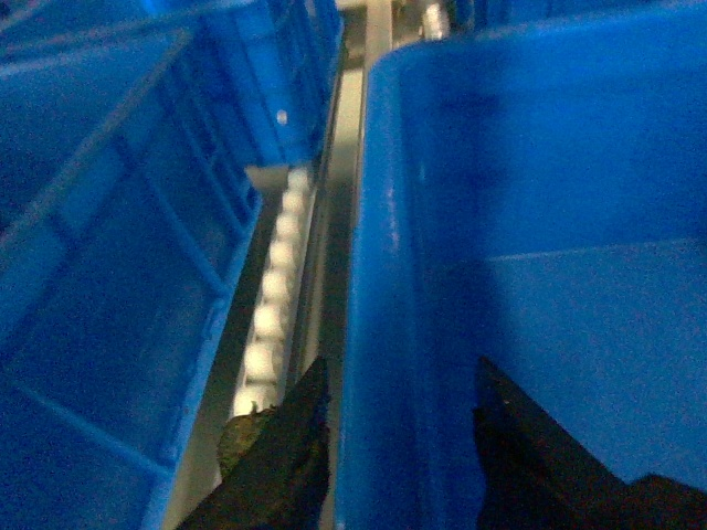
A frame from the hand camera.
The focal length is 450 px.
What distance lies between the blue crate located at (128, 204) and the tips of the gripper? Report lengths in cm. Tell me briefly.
22.6 cm.
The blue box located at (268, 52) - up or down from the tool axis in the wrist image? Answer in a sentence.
It's up.
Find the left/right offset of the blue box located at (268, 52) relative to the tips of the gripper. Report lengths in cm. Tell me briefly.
For the blue box located at (268, 52): 8.9 cm left.
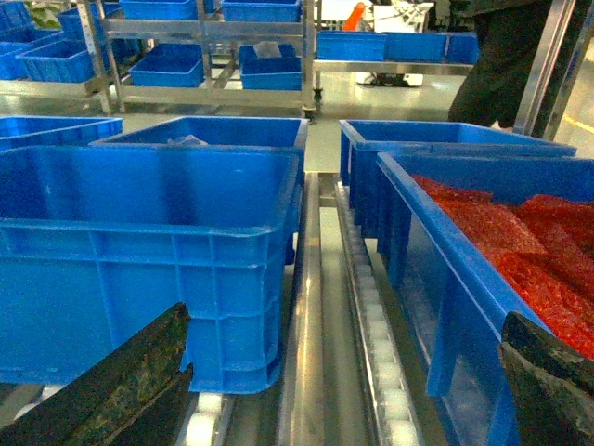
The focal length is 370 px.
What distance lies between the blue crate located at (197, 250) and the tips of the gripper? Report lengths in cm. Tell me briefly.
20.0 cm.
